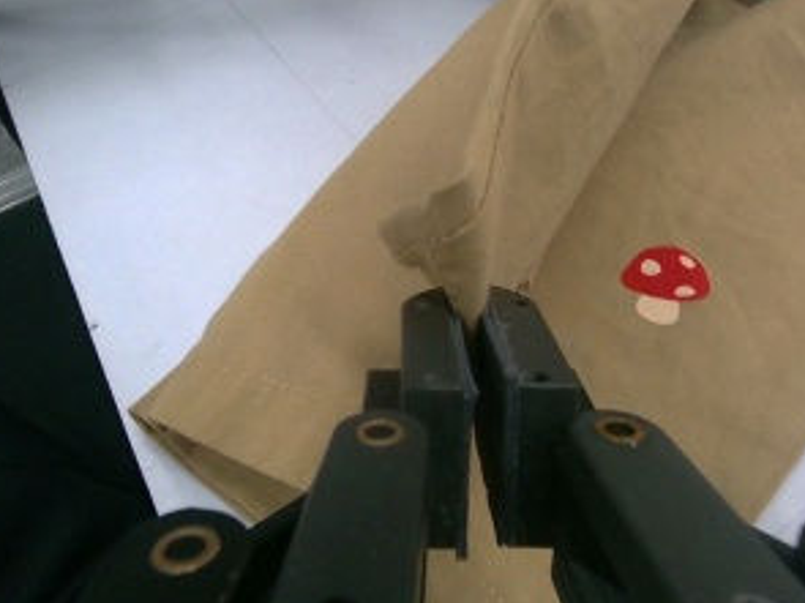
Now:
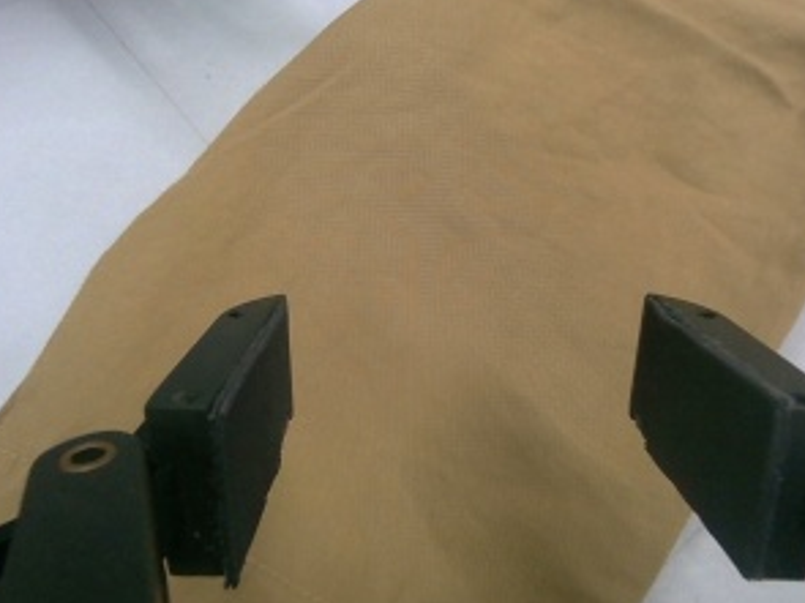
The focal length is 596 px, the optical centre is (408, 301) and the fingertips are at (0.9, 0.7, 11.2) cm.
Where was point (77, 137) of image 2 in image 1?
[238, 131]
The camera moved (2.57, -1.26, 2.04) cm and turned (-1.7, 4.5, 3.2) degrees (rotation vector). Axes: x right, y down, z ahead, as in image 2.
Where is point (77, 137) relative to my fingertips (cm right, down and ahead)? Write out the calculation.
Same point in image 1: (238, 131)
Lens distortion: small
Without the rotation = (238, 131) rotated by (1.7, -4.5, -3.2) degrees = (174, 118)
Shift in x = 174 - 77 = 97 px
Pixels from centre = 174 - 408 = -234 px
Depth = (focal length * move right - pixels from centre * move ahead) / shift = (596 * 2.57 - (-234) * 2.04) / 97 = (1531.72 - (-477.36)) / 97 = 2009.08 / 97 = 20.7 cm
Right of the camera = (x - centre x) * depth / focal length = (77 - 408) * 20.7 / 596 = -11.5 cm
Down from the camera = (y - centre y) * depth / focal length = (137 - 301) * 20.7 / 596 = -5.7 cm
Offset = (right, down, depth) - fingertips = (-11.5, -5.7, 20.7) - (0.9, 0.7, 11.2) = (-12.4, -6.4, 9.5) cm
If I closed now, would that point be between the fingertips? no
